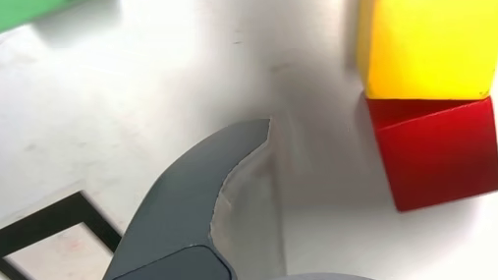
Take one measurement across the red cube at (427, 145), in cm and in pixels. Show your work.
Actual size ~ 3.9 cm
Opposite edges: (382, 156), (495, 130)
Apparent size = sqrt((495 - 382)**2 + (156 - 130)**2) = 116 px
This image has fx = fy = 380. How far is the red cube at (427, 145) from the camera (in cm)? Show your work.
Depth = focal length * actual size / apparent size = 380 * 3.9 / 116 = 12.8 cm
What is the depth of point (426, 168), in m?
0.14
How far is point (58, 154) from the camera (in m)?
0.20
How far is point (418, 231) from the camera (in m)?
0.21
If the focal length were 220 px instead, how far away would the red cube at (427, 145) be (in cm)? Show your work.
Depth = focal length * actual size / apparent size = 220 * 3.9 / 116 = 7.4 cm
